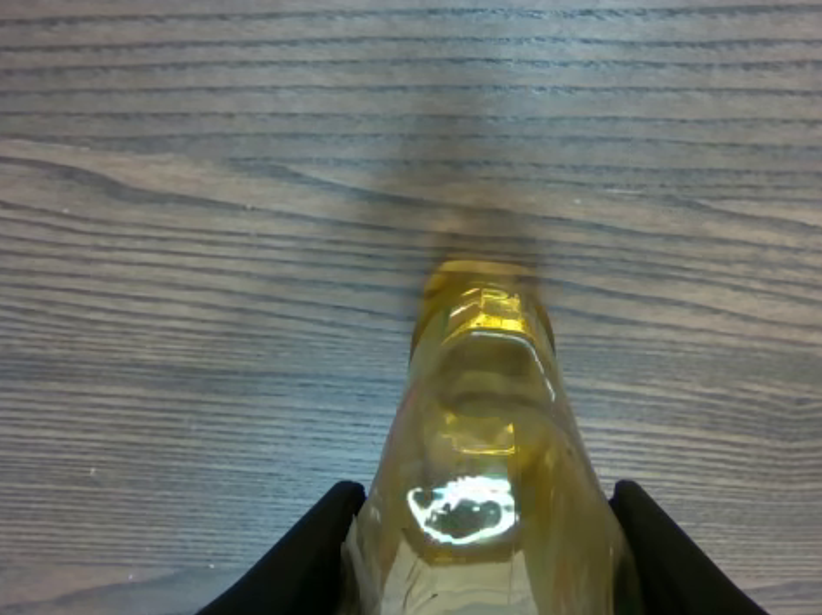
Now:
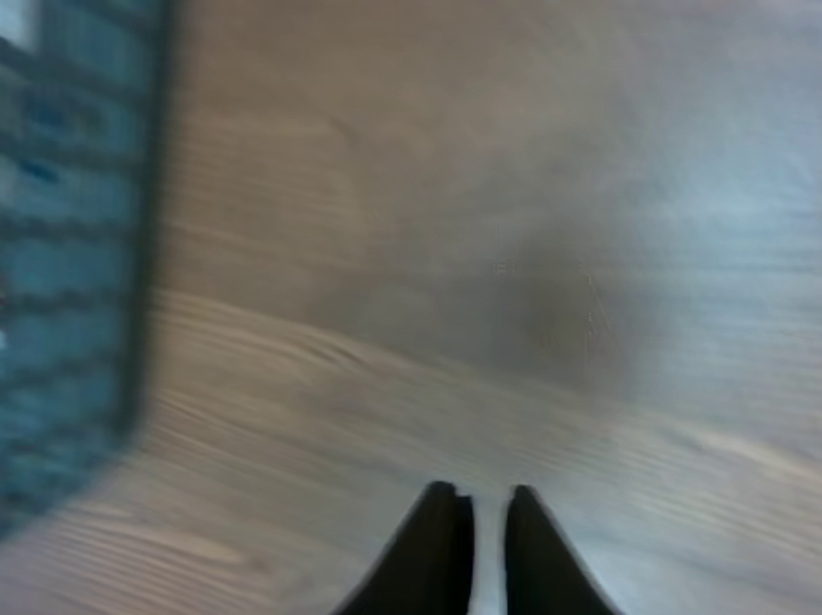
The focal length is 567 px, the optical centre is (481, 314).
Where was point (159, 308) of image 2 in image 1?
out of view
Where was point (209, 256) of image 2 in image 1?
out of view
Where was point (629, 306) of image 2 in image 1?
out of view
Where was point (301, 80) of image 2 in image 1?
out of view
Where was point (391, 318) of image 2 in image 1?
out of view
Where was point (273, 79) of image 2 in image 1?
out of view
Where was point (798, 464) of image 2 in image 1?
[289, 190]
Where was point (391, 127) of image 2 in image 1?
out of view
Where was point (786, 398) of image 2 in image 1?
[237, 77]
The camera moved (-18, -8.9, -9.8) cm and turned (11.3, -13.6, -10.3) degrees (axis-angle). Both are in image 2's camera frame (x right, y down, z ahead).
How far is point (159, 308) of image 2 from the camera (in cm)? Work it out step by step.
In image 1: out of view, so can't triangulate
Depth by eye: about 36.5 cm
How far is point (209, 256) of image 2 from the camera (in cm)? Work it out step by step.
In image 1: out of view, so can't triangulate
Depth by eye: about 35.3 cm
